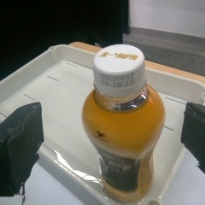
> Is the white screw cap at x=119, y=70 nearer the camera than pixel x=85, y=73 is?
Yes
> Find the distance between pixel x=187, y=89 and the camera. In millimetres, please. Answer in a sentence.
In this image, the depth of pixel x=187, y=89 is roughly 281mm.
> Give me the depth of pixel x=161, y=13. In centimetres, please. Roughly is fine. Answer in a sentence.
The distance between the lens and pixel x=161, y=13 is 152cm.
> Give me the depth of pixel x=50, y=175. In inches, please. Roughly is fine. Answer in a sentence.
Pixel x=50, y=175 sits 9in from the camera.
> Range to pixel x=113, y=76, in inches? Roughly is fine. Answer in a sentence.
Measured from the camera, pixel x=113, y=76 is 4in away.
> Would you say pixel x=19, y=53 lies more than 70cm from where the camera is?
Yes
